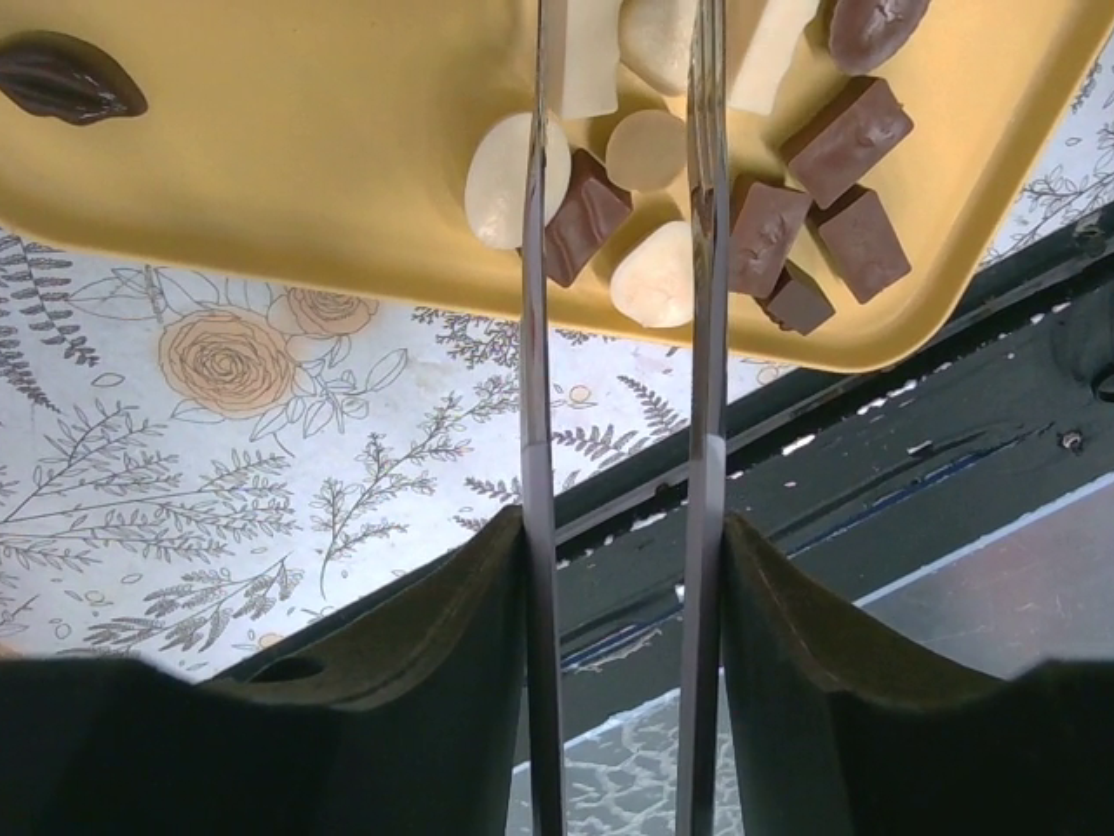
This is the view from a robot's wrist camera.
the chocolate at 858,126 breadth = 2.3 cm.
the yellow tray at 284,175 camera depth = 20.6 cm.
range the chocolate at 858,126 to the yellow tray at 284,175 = 16.4 cm.
